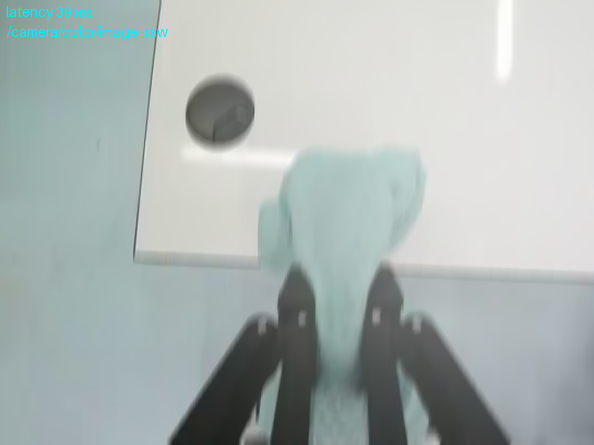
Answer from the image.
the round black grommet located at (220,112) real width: 9.0 cm
